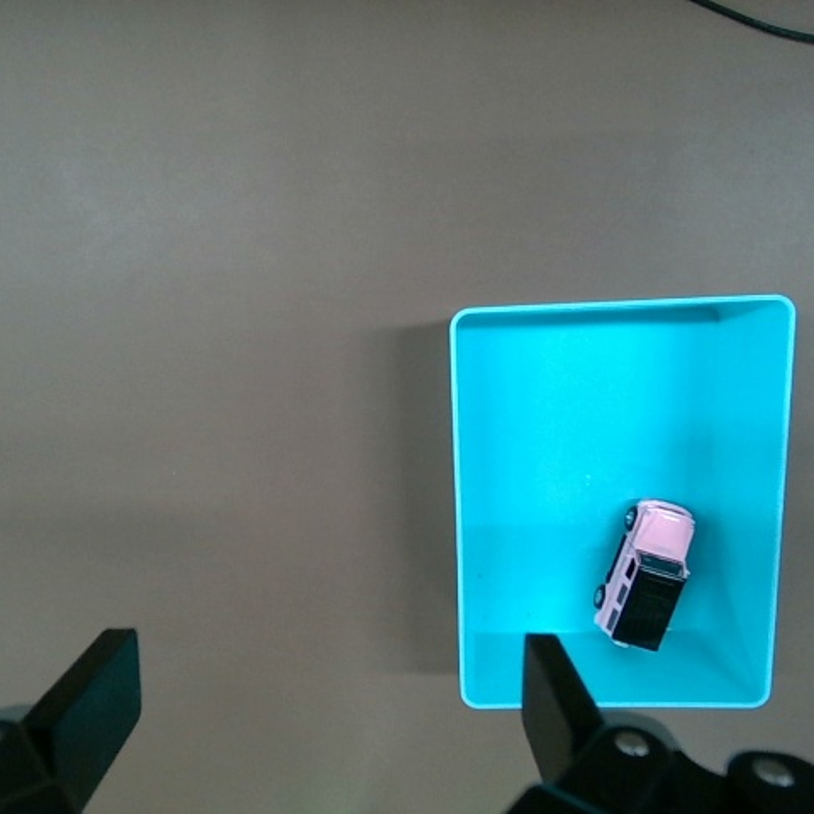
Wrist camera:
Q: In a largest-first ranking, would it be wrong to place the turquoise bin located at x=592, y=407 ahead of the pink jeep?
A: no
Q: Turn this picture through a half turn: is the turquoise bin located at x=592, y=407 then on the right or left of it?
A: left
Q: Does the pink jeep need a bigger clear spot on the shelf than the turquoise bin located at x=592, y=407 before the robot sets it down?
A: no
